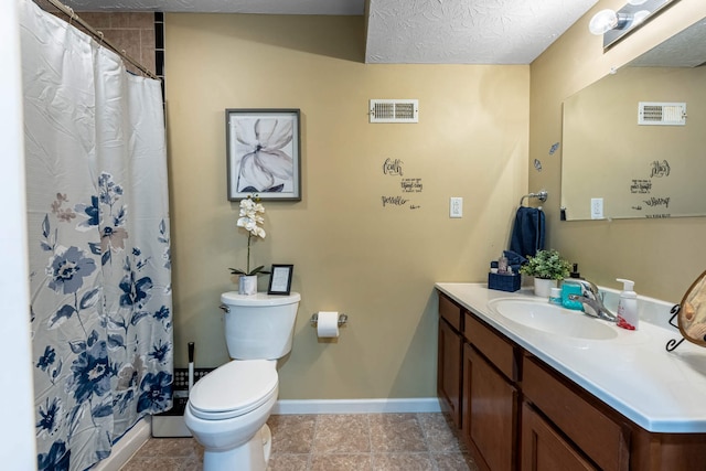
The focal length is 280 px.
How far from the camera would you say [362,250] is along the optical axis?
1731mm

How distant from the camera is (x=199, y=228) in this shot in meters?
1.70

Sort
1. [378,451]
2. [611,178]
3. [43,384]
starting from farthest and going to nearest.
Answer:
[378,451]
[611,178]
[43,384]

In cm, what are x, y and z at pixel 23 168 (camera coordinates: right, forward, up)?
(-45, 38, 9)

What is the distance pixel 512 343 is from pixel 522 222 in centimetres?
91

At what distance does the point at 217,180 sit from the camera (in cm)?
169

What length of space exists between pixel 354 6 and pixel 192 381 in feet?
7.62

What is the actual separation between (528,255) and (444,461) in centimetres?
117

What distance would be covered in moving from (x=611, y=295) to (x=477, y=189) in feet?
2.75

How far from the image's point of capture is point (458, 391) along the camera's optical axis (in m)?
1.41

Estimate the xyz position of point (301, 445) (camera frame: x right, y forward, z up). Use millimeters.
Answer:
(-275, 1505, -1124)

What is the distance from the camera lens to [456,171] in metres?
1.73

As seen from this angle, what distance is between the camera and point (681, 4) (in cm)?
94

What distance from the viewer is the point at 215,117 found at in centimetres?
168

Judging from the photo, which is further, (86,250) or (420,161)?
(420,161)

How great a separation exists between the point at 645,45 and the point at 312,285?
6.00 feet

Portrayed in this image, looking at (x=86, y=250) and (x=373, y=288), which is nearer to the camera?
(x=86, y=250)

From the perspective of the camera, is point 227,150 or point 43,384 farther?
point 227,150

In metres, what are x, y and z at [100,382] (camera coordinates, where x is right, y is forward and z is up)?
(-1.03, 1.15, -0.60)

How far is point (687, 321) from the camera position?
752mm

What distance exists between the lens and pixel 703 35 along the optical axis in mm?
878

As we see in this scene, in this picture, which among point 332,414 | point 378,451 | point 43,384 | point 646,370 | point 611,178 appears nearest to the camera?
point 646,370

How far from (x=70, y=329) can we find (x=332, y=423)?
1.36 meters
